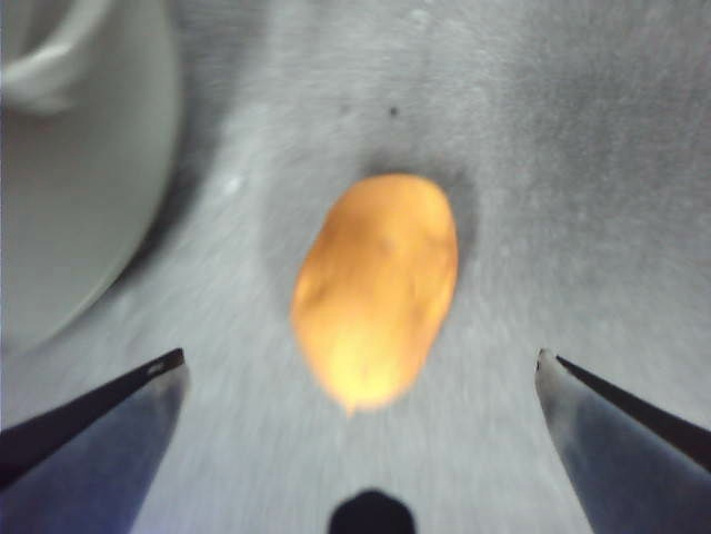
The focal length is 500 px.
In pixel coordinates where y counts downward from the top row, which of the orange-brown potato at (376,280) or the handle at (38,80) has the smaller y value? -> the handle
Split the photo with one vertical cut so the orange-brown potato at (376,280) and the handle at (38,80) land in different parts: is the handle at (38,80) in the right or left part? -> left
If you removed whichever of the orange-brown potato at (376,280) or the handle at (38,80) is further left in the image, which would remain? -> the orange-brown potato
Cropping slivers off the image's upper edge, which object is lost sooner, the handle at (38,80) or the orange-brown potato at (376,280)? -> the handle
